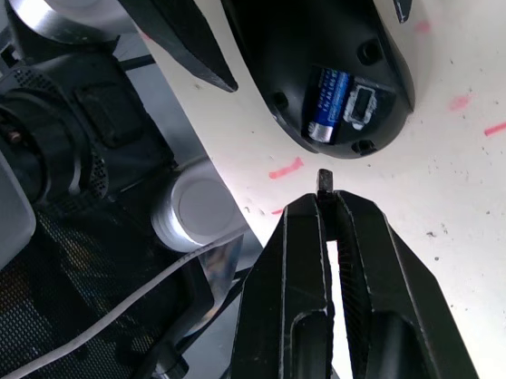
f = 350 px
For the battery at (325, 105), the width is 1 cm.
Of the two, the battery at (325, 105) and the receiver at (324, 180), the one nearest the camera is the receiver.
